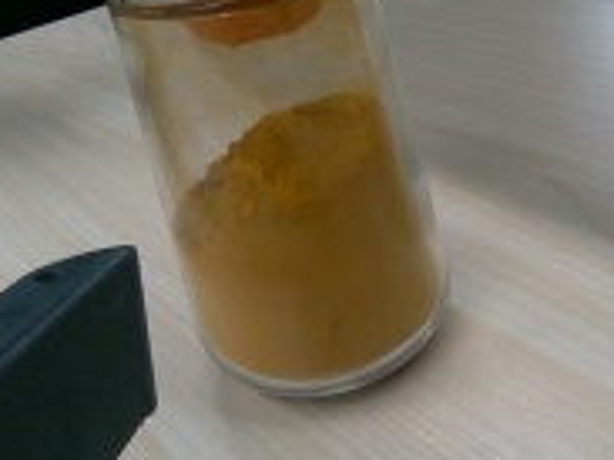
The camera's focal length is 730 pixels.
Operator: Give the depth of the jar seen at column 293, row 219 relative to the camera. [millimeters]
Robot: 176
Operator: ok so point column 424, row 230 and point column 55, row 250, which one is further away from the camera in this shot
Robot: point column 55, row 250
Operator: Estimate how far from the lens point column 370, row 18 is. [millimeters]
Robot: 170
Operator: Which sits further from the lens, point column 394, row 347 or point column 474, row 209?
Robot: point column 474, row 209
